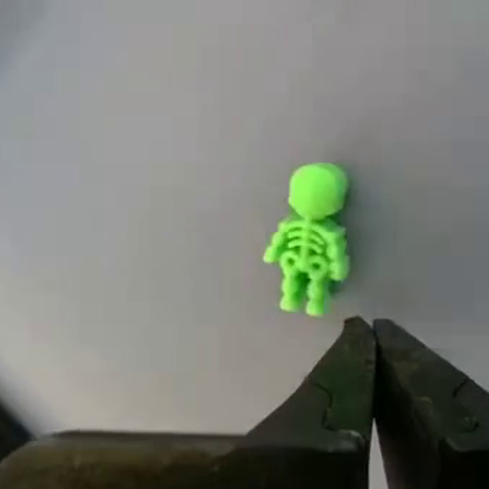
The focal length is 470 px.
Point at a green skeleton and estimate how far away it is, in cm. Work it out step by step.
Position in the image: (312, 238)
Endpoints: (306, 164), (306, 314)
Span in pixels = 314 - 164 = 150 px
True span: about 3.7 cm
Depth = focal length * true span / span in pixels = 470 * 3.7 / 150 = 11.6 cm
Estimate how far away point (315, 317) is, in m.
0.12
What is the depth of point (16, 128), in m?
0.13
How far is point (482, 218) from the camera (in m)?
0.10
